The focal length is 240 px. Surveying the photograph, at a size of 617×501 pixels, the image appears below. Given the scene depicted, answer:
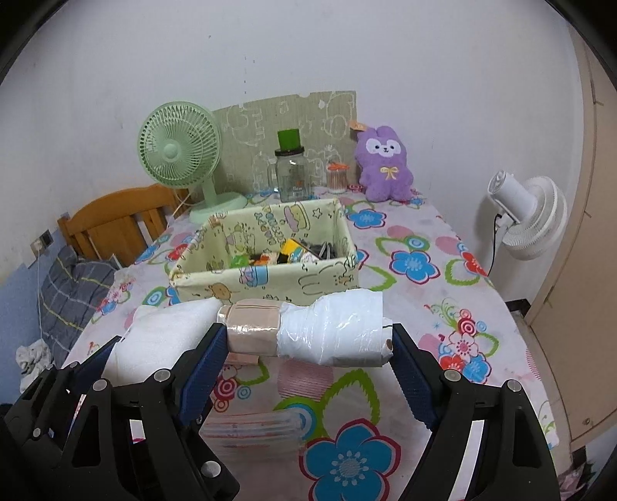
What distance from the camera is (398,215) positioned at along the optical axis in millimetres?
477

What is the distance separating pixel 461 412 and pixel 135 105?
3.173ft

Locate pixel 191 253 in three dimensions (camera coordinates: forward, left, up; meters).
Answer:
(0.268, 0.141, 0.013)

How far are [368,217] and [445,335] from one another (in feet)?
1.008

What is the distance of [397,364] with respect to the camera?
94mm

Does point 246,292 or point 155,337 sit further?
point 246,292

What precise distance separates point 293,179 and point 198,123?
0.847ft

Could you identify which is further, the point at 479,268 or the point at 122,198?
the point at 122,198

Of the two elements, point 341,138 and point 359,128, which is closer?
point 359,128

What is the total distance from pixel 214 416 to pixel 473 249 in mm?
963

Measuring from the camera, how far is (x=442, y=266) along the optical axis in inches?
12.96

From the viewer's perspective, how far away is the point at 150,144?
15.75 inches

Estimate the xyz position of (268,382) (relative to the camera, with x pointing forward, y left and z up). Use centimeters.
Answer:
(22.1, 4.0, -12.2)

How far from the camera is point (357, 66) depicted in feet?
1.513

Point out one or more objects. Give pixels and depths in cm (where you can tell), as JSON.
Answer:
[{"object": "purple plush rabbit", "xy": [385, 170], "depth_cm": 51.1}, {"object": "clear plastic case", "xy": [254, 427]}, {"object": "white fan", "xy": [528, 215]}, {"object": "pale yellow cartoon-print fabric box", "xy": [265, 273], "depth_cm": 21.3}]

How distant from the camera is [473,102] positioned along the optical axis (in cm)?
45.8

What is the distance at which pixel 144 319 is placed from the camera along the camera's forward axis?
0.364 ft

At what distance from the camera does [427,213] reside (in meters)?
0.477
